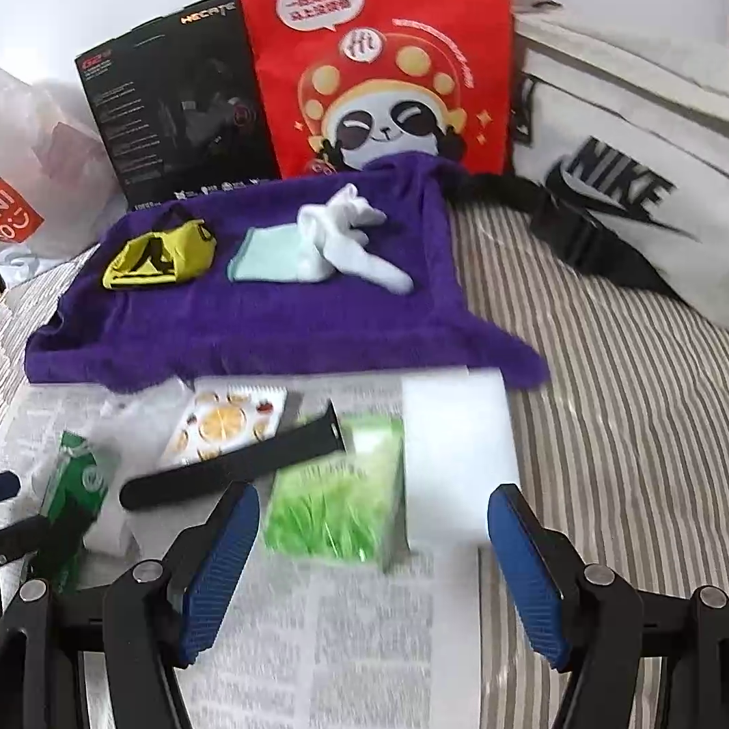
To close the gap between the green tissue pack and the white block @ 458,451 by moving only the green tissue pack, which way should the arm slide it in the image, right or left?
Right
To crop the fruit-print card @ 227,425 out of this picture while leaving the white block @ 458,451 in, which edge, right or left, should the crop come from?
Left
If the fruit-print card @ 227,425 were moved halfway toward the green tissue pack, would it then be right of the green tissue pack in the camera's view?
No
